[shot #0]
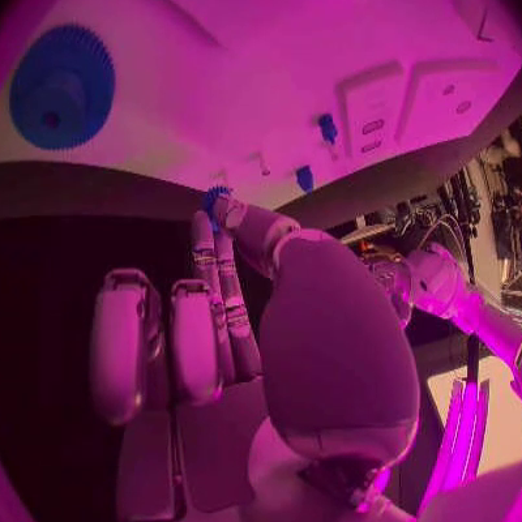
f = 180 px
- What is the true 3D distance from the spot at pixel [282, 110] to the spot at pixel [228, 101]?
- 4.3 cm.
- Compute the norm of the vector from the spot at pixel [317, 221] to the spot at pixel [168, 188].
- 42.9 cm.
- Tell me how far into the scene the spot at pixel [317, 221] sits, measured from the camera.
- 50.6 cm.
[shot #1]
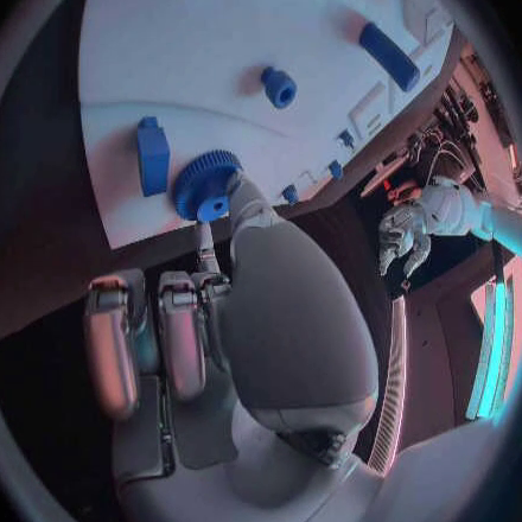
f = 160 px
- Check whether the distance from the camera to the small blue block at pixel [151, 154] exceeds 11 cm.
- No.
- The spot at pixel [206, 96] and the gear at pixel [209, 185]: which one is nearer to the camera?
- The spot at pixel [206, 96].
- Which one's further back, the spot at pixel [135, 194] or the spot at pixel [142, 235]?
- The spot at pixel [142, 235].
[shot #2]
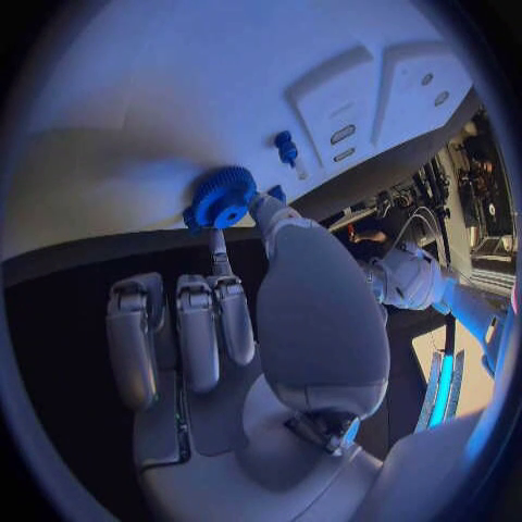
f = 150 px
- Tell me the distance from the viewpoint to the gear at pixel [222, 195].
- 11.0 cm.
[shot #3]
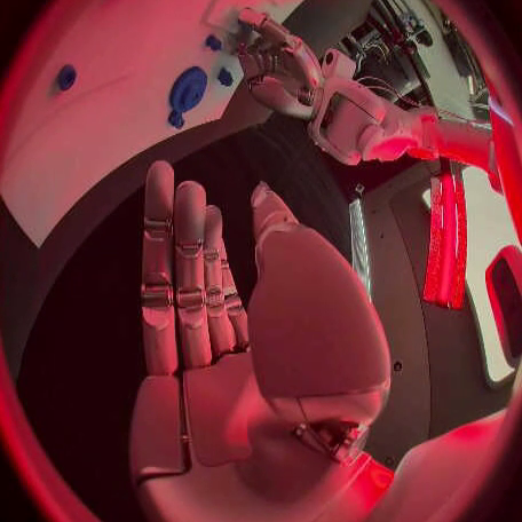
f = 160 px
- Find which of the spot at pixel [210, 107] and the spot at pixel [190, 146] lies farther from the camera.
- The spot at pixel [190, 146].
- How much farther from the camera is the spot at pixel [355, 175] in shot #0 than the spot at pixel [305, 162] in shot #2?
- 12.5 cm.
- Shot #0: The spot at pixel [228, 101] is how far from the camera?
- 10.1 cm.
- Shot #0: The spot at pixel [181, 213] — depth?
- 24.6 cm.
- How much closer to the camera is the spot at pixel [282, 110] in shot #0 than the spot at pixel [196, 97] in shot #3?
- 4.7 cm.
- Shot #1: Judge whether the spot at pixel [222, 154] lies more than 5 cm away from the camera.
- Yes.
